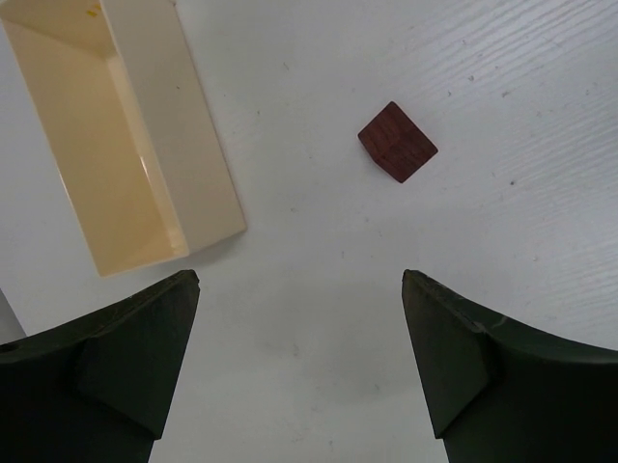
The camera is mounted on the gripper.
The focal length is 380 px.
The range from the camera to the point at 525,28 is 19.5 centimetres.
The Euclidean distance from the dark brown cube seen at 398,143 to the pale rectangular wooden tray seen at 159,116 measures 13.5 centimetres.
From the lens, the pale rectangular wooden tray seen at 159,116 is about 21.1 centimetres away.
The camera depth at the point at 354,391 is 27.5 centimetres.
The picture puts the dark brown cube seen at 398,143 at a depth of 21.2 centimetres.
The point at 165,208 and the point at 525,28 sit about 25.8 centimetres from each other.
